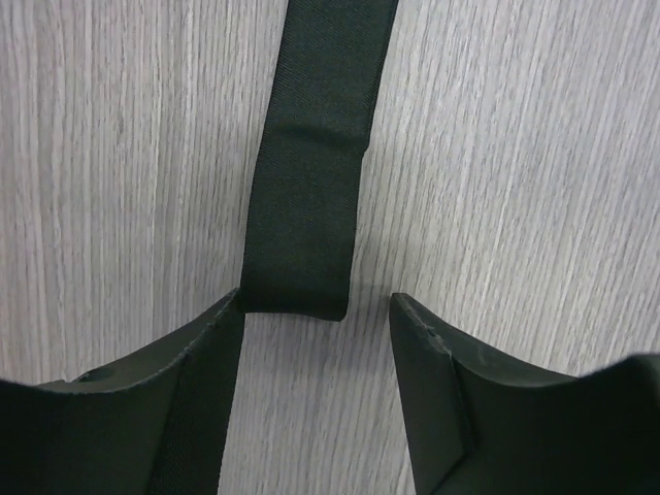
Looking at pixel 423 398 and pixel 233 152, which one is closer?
pixel 423 398

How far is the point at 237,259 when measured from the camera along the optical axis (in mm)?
155

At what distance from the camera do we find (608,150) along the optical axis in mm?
139

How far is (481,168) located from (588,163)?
0.037 metres

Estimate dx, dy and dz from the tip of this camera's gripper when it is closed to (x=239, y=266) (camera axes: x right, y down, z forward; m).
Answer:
(-0.032, -0.012, 0.006)

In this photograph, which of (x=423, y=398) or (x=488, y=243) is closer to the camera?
(x=423, y=398)

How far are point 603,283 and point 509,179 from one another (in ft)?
0.176

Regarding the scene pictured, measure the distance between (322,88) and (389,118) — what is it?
0.025 metres

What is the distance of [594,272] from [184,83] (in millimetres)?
164

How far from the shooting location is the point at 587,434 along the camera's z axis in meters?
0.047

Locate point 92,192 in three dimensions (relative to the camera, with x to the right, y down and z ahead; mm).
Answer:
(-90, -22, 152)

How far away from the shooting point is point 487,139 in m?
0.141

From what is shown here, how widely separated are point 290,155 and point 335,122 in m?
0.020

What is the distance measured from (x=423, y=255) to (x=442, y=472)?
3.08 inches

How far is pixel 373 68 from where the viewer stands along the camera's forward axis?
13.7cm

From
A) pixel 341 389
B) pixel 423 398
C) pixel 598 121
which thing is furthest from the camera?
pixel 341 389

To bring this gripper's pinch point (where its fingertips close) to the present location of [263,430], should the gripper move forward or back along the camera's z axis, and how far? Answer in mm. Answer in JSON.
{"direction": "forward", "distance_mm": 21}

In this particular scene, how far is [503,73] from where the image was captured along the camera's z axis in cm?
13.6

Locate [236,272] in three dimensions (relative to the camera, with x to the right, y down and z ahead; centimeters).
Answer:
(-3.6, 0.9, 15.6)

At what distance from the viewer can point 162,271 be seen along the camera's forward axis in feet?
0.516

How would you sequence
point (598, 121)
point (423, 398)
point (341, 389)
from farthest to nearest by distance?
1. point (341, 389)
2. point (598, 121)
3. point (423, 398)

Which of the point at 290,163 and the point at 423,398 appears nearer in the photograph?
the point at 423,398

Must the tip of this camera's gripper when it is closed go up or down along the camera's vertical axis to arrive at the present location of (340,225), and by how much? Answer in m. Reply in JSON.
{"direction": "up", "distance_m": 0.027}

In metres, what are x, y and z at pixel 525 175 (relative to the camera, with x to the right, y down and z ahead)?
(0.069, -0.026, 0.143)

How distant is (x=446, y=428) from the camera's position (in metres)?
0.087

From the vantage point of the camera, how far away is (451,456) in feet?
0.273

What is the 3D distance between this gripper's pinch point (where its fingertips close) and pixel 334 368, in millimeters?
33
